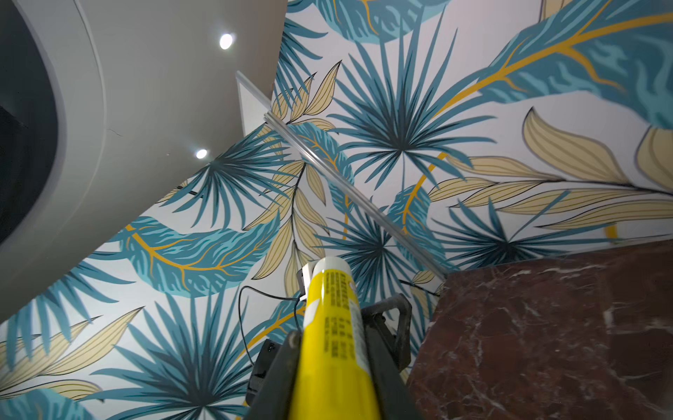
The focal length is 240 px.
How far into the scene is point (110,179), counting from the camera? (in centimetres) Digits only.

187.1

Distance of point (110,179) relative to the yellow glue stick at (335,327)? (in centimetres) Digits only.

251.2

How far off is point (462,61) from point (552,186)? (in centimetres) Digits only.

33.3

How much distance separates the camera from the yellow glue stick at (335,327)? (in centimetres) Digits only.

8.5

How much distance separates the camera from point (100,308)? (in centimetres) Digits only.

60.6

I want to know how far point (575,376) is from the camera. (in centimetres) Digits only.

42.5

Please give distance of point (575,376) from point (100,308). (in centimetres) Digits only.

104.7

